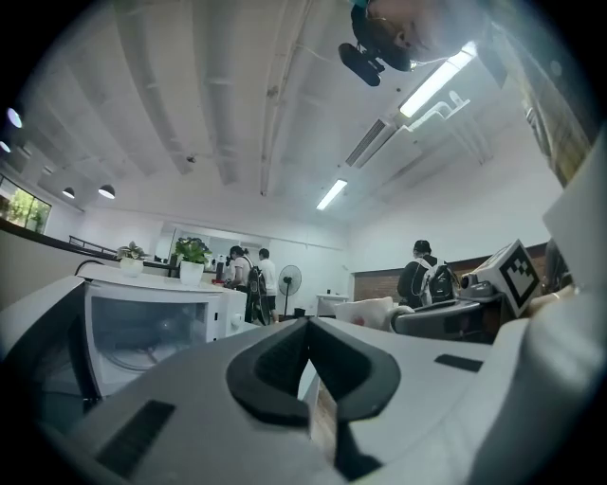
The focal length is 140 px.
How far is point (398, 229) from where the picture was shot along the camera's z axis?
2.867 meters

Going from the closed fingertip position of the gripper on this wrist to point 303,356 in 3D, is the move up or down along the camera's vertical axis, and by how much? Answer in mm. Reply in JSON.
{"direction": "down", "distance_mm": 31}

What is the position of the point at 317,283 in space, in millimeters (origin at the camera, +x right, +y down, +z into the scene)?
(337, 1118, 3934)

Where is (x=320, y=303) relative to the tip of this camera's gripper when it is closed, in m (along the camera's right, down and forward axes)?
(0.385, 1.530, 3.511)

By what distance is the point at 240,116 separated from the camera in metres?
1.864

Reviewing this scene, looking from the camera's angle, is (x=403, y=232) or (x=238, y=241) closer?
(x=403, y=232)

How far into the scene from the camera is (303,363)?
8.8 cm

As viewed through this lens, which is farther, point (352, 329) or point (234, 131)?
point (234, 131)

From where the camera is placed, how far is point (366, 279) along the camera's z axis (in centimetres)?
364.4

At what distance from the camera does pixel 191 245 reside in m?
0.354

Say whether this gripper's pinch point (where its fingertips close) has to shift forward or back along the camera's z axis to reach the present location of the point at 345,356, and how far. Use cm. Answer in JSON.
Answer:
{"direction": "back", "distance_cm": 4.9}

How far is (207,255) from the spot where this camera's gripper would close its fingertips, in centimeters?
44.7

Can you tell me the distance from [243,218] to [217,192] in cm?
109.9

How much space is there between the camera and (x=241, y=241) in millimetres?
3980

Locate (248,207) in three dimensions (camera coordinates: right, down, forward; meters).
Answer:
(-1.577, -1.019, 3.787)

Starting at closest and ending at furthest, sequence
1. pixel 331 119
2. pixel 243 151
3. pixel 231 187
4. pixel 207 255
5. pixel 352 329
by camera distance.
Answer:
pixel 352 329 < pixel 207 255 < pixel 331 119 < pixel 243 151 < pixel 231 187

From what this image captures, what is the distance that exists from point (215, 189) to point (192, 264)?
4.212 meters

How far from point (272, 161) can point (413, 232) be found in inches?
127.82

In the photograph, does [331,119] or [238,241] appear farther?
[238,241]

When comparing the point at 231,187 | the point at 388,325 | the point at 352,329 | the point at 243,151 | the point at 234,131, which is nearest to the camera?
the point at 352,329

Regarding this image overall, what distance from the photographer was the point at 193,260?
14.31 inches

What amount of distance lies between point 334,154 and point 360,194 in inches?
51.40

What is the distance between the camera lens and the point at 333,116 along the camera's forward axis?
170.9 cm

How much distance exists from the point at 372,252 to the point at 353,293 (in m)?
1.388

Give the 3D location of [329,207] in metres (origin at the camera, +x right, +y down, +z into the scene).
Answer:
(0.725, -1.086, 4.158)

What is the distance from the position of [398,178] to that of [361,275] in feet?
8.711

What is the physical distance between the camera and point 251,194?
12.699 feet
